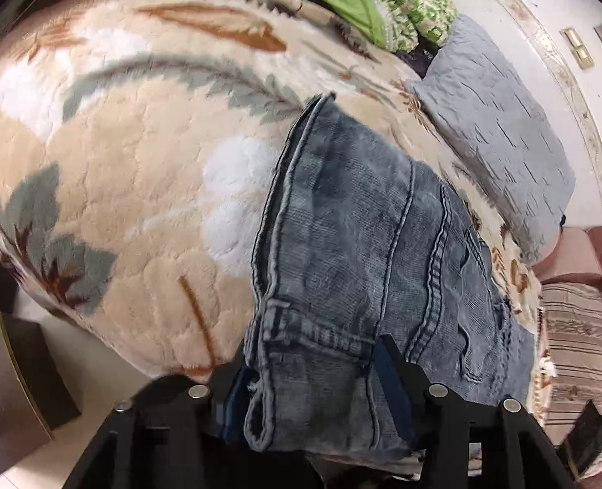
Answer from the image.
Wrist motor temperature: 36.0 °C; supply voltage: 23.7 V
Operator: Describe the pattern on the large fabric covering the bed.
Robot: It has a leaf and floral pattern in beige, brown, white and grey-green.
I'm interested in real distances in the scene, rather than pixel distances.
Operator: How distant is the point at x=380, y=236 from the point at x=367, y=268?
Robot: They're about 2 cm apart.
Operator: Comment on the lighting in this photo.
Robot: The scene is fairly well lit, with a bright patch of floor at the upper right and darker areas near the bottom.
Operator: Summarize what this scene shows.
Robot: A faded denim garment lies over the edge of a bed with a patterned quilted cover. A grey pillow or cushion and some green patterned fabric are toward the top, and a light floor is visible around the bed. Black gripper parts reach in from the bottom of the view.
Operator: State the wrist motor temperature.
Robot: 36.0 °C
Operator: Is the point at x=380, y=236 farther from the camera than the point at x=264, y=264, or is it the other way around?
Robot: The point at x=380, y=236 is more distant.
